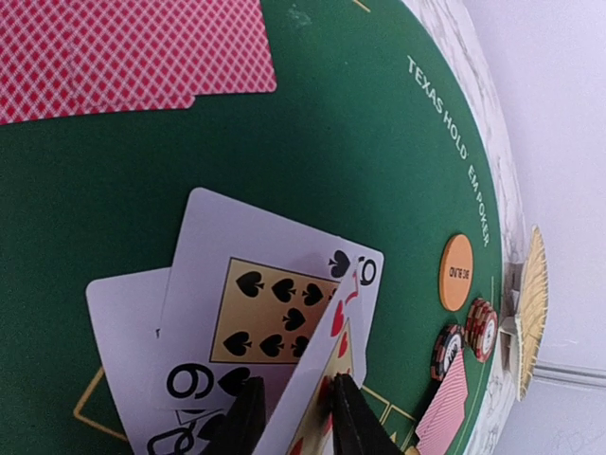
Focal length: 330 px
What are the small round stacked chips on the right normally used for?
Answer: Placing bets in games
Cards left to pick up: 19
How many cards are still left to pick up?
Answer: 19 cards
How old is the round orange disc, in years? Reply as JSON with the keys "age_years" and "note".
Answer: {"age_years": null, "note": "The photo can't show how old the disc is."}
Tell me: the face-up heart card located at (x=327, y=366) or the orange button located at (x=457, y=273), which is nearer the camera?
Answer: face-up heart card
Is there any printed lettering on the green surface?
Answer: Yes, there is.
